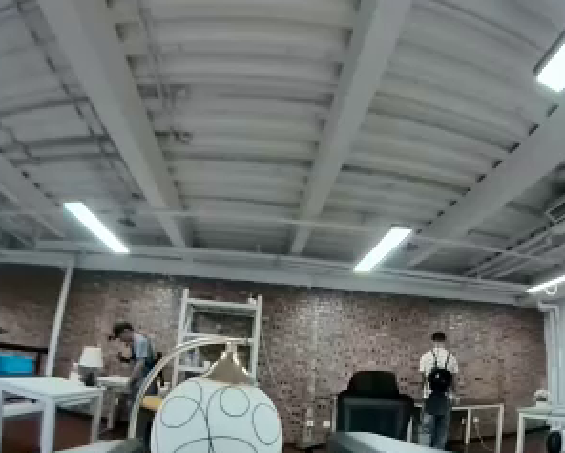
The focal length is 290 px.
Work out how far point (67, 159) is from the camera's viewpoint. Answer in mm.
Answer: The camera is 2669 mm from point (67, 159).
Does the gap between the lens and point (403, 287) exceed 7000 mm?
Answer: nope
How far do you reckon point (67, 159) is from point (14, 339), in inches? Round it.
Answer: They're about 136 in apart.
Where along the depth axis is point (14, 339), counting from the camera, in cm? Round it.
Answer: About 336 cm from the camera.
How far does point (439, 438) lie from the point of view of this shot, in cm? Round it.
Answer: Somewhere near 250 cm.
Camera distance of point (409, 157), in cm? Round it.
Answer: Roughly 275 cm from the viewpoint.
